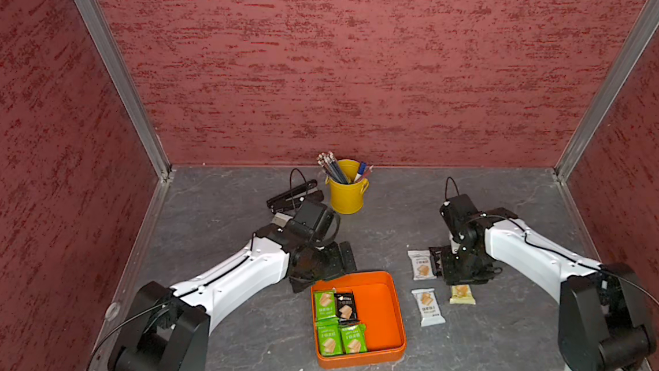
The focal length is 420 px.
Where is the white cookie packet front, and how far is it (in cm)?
(426, 304), 94.8 cm
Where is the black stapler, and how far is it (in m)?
(304, 194), 1.140 m
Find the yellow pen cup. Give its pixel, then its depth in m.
(347, 196), 1.093 m
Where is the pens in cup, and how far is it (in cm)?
(329, 164), 101.9 cm
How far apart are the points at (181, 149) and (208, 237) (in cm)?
31.8
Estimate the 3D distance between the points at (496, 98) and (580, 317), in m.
0.733
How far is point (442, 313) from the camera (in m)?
0.937
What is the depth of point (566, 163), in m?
1.230
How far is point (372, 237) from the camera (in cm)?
108.9
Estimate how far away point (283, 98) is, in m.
1.085
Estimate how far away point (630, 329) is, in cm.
51.1
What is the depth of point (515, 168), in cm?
124.6
